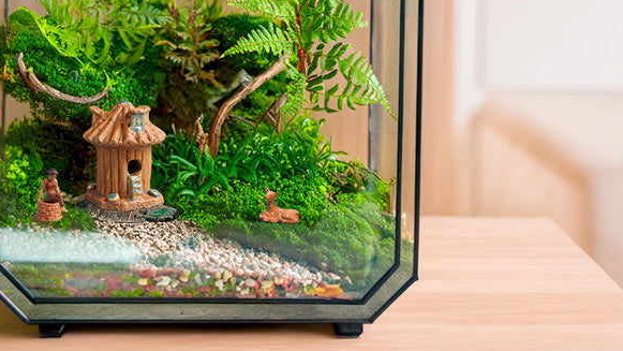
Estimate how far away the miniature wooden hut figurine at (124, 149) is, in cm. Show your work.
Edge pixels: (124, 101), (124, 211)
True size ≈ 7.8 cm
Apparent size = 211 − 101 = 110 px
Focal length ≈ 1100 px
Distance from the camera = focal length × true size / apparent size = 1100 × 7.8 / 110 = 78.0 cm
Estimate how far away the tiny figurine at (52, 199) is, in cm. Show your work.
Edge pixels: (54, 169), (47, 222)
True size ≈ 3.8 cm
Apparent size = √((54 − 47)² + (222 − 169)²) = 53 px
Distance from the camera = focal length × true size / apparent size = 1100 × 3.8 / 53 = 78.9 cm
